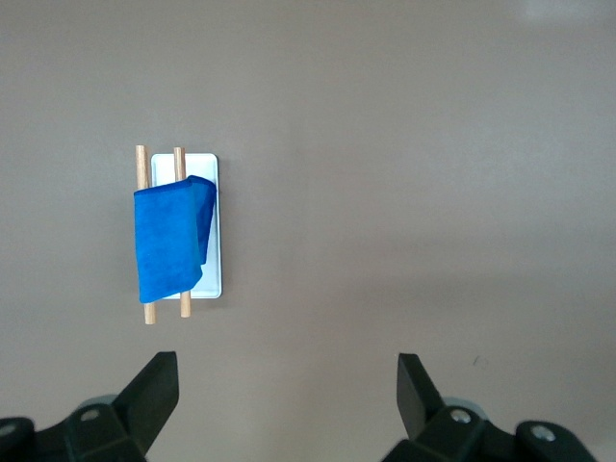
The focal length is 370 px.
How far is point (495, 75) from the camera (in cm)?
61.7
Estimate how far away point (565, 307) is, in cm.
66.2
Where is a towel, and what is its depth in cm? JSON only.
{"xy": [174, 212], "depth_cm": 50.4}
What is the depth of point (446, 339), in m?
0.66
